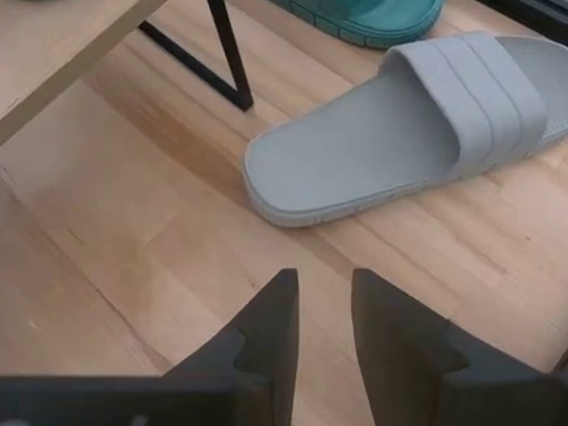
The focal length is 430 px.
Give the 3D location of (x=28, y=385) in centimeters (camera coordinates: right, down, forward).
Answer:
(-2.1, 1.4, 3.5)

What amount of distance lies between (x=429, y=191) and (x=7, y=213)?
33.9cm

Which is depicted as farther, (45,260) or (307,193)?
(45,260)

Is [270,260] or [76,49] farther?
[270,260]

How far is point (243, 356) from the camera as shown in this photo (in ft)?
0.206

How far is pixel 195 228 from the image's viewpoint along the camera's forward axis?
0.328m

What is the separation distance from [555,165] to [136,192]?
32.2 cm

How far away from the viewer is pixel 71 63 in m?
0.207

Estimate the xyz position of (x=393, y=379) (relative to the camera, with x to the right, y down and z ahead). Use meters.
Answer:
(0.020, 0.030, 0.077)

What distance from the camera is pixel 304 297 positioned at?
30.1 cm

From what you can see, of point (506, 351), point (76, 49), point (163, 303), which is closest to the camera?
point (76, 49)

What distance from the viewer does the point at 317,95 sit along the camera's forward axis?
0.352 m

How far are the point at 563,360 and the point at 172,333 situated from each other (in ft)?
0.843

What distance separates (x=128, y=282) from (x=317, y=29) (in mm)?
265

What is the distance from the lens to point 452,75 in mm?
271

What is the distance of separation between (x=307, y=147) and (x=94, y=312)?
0.649 feet

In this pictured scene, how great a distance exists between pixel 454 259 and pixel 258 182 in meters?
0.147

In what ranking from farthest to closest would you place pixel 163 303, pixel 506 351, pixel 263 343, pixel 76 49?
pixel 163 303, pixel 506 351, pixel 76 49, pixel 263 343

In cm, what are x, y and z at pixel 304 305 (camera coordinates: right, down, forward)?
(1.4, 6.5, 29.9)

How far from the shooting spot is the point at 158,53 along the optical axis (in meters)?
0.387

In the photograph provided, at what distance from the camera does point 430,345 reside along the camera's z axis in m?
0.066

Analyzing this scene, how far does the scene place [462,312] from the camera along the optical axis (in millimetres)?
284

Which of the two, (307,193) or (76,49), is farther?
(307,193)
